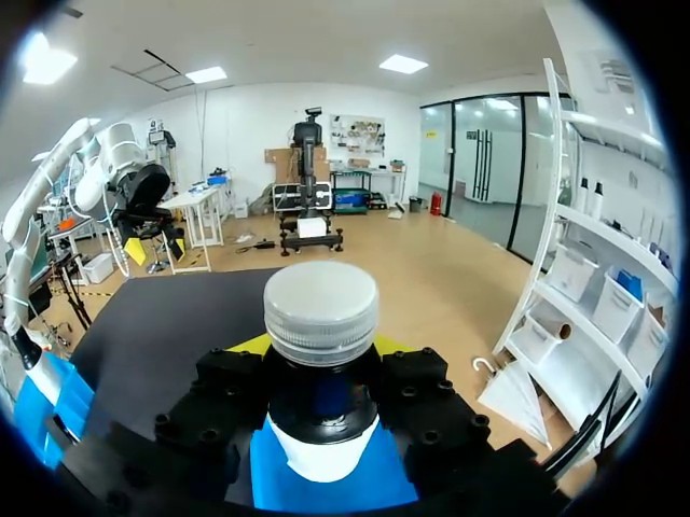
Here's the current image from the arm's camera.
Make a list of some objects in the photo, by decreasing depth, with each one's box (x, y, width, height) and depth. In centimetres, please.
red fire extinguisher: [430, 192, 12, 24]; 396.8 cm
cardboard box: [264, 145, 63, 18]; 360.2 cm
white table: [160, 186, 64, 89]; 177.4 cm

